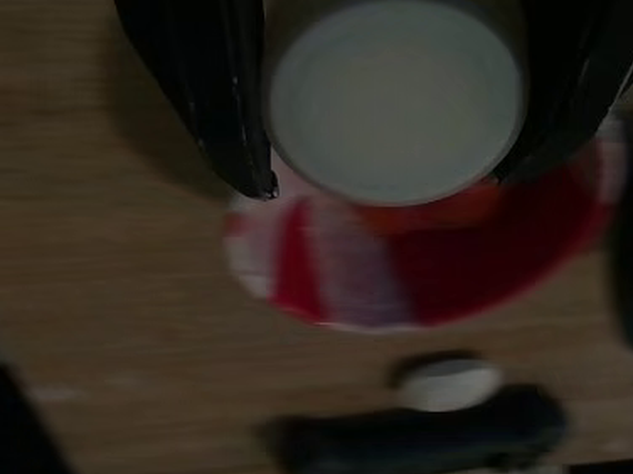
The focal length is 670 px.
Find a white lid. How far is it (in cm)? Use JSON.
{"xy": [396, 96], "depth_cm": 8.4}
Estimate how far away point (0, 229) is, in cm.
32.1
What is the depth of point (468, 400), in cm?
46.6
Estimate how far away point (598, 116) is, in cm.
8.2
